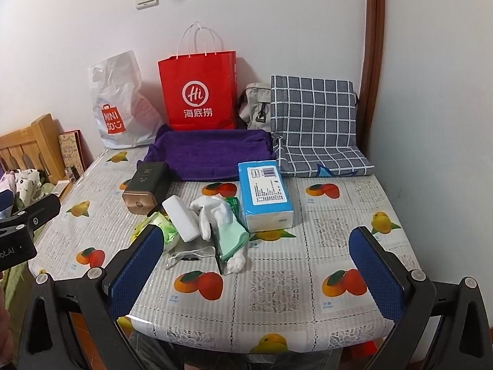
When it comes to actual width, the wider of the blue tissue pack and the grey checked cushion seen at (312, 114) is the grey checked cushion.
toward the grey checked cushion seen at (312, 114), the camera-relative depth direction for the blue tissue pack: farther
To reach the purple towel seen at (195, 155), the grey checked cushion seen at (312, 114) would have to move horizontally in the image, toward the left.
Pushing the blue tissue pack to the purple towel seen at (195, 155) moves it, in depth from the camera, farther
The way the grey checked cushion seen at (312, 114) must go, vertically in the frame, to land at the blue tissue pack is down.
